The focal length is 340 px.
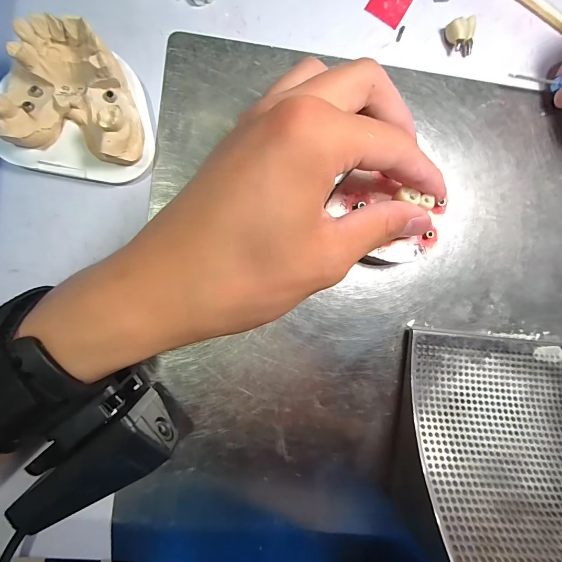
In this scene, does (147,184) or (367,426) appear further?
(367,426)

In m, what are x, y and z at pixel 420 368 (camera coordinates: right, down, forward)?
(0.074, 0.047, 0.189)

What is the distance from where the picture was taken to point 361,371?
0.19m

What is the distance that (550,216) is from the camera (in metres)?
0.21

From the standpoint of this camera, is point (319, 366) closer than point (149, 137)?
No

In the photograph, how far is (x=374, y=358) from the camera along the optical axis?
19.4 cm

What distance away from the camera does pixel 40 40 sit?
135mm

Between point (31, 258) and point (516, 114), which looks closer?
point (31, 258)

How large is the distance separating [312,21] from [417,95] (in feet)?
0.24

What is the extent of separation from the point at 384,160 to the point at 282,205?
0.159 ft

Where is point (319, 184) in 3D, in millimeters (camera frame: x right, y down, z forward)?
(13, -33, 113)

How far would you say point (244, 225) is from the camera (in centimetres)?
11.0

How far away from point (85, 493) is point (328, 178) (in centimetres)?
16.0

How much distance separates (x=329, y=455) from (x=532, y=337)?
5.38 inches

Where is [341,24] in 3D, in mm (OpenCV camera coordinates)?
(34, -147, 190)

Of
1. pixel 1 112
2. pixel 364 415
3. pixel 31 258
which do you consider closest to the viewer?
pixel 1 112

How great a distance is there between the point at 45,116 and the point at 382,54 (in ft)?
0.60

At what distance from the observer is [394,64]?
0.641 feet

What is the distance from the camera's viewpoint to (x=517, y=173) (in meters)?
0.21

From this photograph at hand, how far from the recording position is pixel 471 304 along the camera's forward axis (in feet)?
0.67

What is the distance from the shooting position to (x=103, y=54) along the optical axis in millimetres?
137

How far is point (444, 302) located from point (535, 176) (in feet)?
0.31

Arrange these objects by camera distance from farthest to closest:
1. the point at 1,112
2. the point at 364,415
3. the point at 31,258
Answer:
1. the point at 364,415
2. the point at 31,258
3. the point at 1,112
